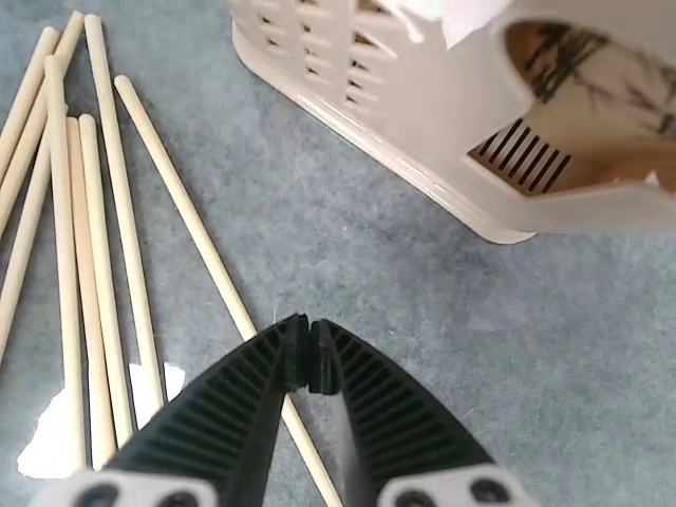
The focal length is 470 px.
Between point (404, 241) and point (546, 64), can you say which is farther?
point (404, 241)

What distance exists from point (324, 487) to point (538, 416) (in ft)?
0.295

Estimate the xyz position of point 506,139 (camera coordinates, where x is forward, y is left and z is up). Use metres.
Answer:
(0.145, -0.048, 0.035)

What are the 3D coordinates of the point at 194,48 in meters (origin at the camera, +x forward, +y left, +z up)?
(0.184, 0.059, 0.079)

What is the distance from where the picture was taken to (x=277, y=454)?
188mm

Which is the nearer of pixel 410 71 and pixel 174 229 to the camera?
pixel 410 71

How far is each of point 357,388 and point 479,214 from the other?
0.103 metres

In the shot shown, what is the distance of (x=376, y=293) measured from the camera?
7.46 inches

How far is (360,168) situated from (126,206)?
3.60 inches

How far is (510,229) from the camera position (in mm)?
184

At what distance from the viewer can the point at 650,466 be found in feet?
0.643

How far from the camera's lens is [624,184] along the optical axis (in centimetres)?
9.2

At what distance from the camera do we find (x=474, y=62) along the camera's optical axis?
0.084m

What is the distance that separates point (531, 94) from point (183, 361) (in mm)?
157

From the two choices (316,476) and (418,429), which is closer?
(418,429)

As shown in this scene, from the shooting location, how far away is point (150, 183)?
0.604 feet

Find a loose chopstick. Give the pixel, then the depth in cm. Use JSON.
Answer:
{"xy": [202, 242], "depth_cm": 18.4}

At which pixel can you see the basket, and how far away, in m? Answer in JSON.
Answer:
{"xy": [423, 136], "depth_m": 0.139}

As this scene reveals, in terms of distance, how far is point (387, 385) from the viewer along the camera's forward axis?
0.103 metres
